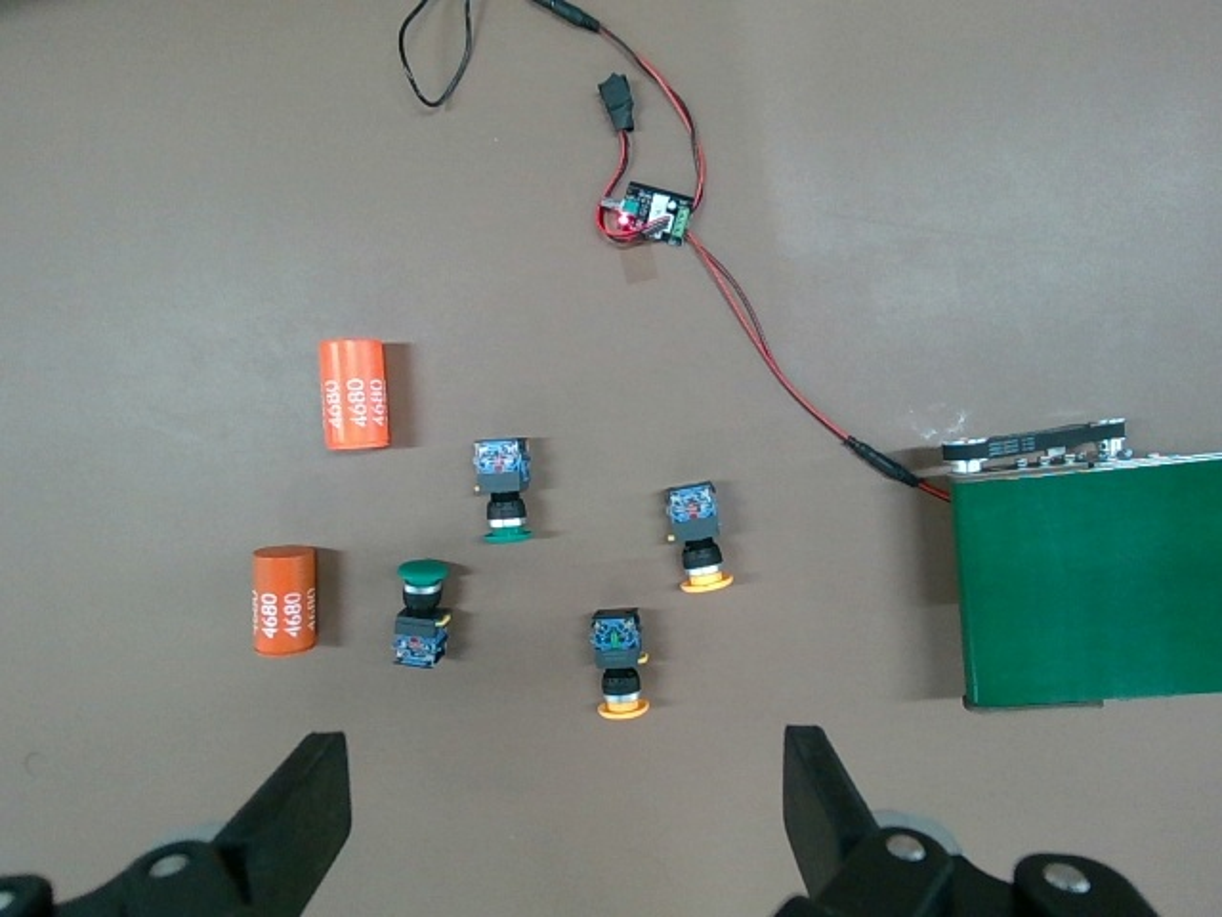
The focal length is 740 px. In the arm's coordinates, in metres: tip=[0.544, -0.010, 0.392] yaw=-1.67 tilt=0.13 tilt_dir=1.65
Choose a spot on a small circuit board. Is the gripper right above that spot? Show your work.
Small circuit board: pixel (646, 205)
Going straight down, the gripper lands at: (672, 494)
Offset right in the image ≈ -0.018 m
Offset up in the image ≈ 0.207 m
Image right, in the arm's axes = (cos(yaw), sin(yaw)) = (cos(-1.67), sin(-1.67)) = (-0.099, -0.995)
Image up, in the arm's axes = (-sin(yaw), cos(yaw)) = (0.995, -0.099)
Move = offset right × image right + offset up × image up = -0.018 × (-0.099, -0.995) + 0.207 × (0.995, -0.099) = (0.208, -0.003) m
Goal = tip + move = (0.544, -0.010) + (0.208, -0.003) = (0.752, -0.013) m
Distance to move = √(0.208² + (-0.003)²) = 0.208 m
Lined up (within 0.02 m)? 0.208 ≥ 0.02, so no
